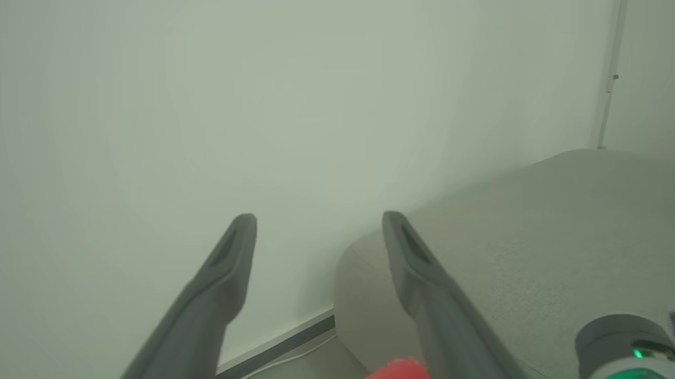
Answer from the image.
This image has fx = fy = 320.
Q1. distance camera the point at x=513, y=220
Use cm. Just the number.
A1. 68.2

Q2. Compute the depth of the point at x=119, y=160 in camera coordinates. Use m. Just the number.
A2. 0.520

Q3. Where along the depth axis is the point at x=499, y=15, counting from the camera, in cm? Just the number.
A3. 93.2

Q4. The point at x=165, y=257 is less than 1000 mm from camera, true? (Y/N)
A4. Y

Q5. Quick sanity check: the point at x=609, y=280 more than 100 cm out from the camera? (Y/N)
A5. N

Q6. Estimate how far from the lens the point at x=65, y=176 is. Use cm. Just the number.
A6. 48.2

